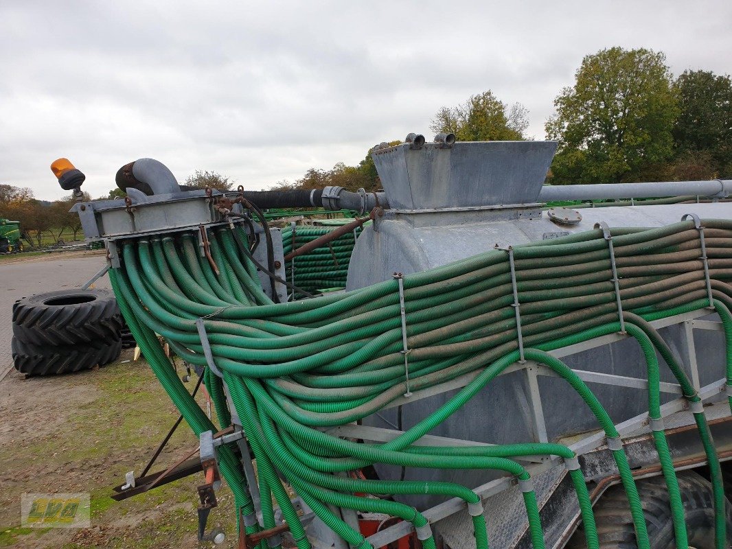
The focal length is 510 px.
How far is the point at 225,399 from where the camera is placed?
2746mm

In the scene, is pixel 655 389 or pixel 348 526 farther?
pixel 655 389

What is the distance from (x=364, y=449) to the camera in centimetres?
197

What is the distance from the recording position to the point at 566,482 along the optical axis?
2605mm

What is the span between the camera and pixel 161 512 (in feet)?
13.9

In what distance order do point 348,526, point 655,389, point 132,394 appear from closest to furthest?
point 348,526 → point 655,389 → point 132,394

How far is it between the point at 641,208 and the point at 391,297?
8.69 feet

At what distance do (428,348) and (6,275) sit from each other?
21.9 m

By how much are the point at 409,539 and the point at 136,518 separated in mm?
2626

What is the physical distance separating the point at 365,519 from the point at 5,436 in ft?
17.3

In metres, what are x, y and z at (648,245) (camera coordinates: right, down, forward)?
(1.44, -0.15, 2.60)

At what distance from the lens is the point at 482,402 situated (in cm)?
257

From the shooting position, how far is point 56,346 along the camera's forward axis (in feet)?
25.2

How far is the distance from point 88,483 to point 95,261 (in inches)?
864

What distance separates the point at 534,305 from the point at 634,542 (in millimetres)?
1378

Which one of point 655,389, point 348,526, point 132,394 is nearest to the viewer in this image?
point 348,526

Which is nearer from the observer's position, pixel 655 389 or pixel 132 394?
pixel 655 389

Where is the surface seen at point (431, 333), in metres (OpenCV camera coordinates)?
(0.28, 0.25, 2.15)

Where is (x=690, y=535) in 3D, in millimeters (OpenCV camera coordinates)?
(1778, 1432, 2793)

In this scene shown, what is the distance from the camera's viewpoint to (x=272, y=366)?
82.1 inches

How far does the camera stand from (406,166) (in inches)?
111

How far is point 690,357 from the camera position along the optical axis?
279 centimetres

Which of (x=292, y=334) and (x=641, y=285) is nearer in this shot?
(x=292, y=334)
